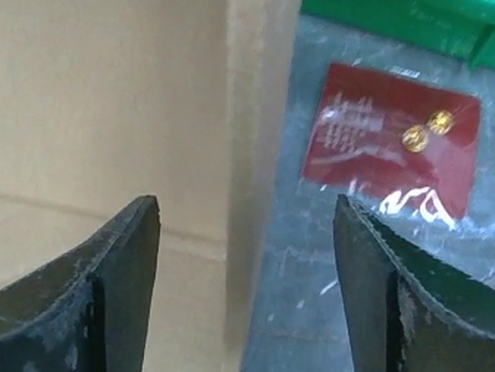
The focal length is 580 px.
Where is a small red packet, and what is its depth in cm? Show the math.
Location: (394, 140)
Opposite edges: (315, 125), (475, 165)
Size in pixels = sqrt((475 - 315)^2 + (165 - 125)^2) = 165 px
Actual size: about 7.1 cm
Distance = focal length * actual size / size in pixels = 580 * 7.1 / 165 = 25.0 cm
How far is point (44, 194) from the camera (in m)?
0.234
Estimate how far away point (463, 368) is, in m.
0.063
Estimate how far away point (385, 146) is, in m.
0.249
